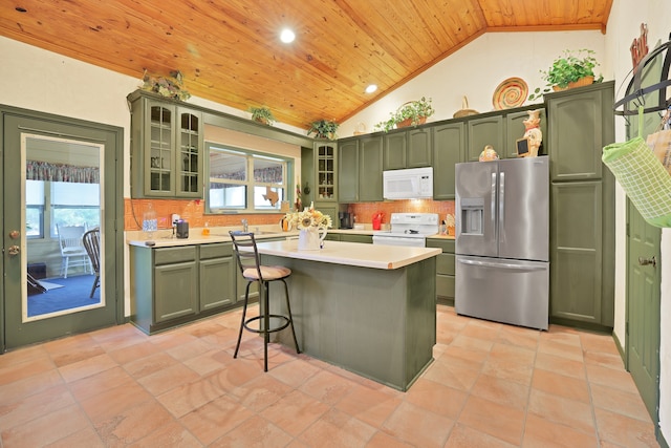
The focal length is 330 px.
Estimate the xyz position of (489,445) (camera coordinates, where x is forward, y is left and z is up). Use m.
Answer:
(1.73, -0.82, -1.17)

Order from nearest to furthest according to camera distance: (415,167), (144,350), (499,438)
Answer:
(499,438) < (144,350) < (415,167)

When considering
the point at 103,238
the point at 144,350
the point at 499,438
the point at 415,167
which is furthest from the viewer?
the point at 415,167

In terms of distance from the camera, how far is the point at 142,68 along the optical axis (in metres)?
3.56

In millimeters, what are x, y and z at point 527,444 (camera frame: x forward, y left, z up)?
(1734, -1025, -1173)

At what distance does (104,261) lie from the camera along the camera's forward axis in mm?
3465

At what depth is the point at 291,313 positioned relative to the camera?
2900 millimetres

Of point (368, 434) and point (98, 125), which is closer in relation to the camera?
point (368, 434)

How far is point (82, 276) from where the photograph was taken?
3346 millimetres

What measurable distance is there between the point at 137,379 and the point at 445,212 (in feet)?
13.7

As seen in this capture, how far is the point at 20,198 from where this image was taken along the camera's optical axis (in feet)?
9.66

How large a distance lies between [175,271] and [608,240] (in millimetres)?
4387

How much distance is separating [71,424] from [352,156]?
184 inches

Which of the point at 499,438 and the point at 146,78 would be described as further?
the point at 146,78

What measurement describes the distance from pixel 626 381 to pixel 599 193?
1756 mm

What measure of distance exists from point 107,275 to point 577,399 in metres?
4.30

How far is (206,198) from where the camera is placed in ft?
14.6

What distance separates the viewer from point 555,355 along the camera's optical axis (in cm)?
281

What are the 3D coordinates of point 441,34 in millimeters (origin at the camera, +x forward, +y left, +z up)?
(4410, -1442, 2571)

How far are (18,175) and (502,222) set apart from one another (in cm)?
472

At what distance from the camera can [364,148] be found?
5387mm

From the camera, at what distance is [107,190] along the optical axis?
346 centimetres

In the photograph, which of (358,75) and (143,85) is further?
(358,75)
